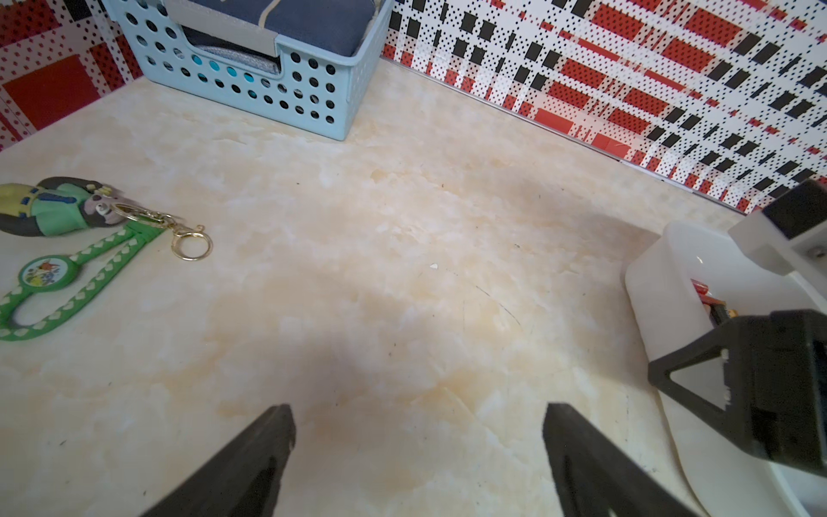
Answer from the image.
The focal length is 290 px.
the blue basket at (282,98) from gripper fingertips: 295 mm.
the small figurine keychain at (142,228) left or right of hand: Left.
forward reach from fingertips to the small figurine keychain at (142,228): 122 mm.
